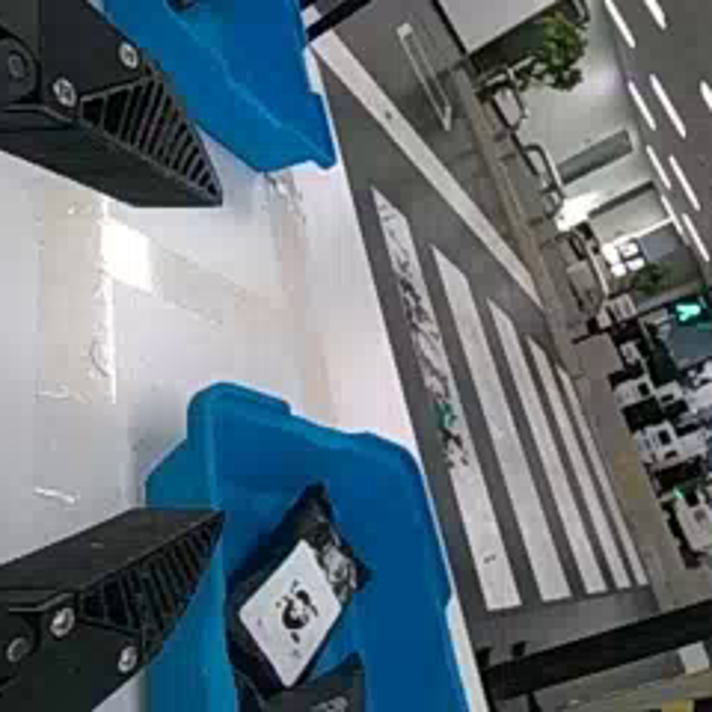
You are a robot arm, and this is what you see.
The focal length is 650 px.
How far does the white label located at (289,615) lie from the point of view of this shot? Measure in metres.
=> roughly 0.377 m
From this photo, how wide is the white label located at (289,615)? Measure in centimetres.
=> roughly 5.8 cm
